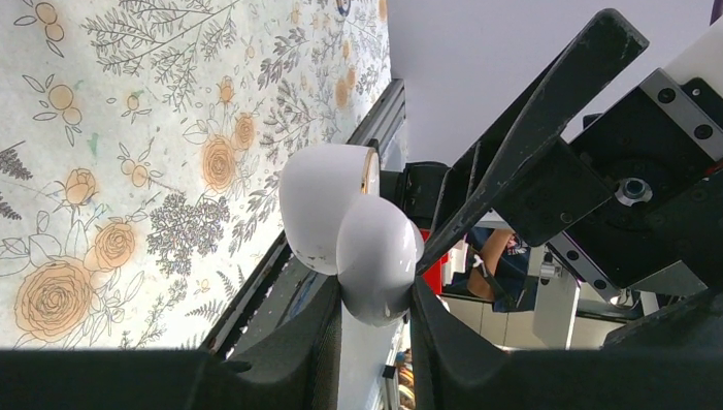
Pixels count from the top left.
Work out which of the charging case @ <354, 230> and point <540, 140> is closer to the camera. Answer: charging case @ <354, 230>
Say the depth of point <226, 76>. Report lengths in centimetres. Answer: 34.1
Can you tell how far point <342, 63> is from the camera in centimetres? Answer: 55.9
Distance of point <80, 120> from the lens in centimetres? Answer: 23.2
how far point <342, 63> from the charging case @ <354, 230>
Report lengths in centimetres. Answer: 47.5
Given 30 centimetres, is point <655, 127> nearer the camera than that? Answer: yes
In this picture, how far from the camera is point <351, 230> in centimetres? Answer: 12.0
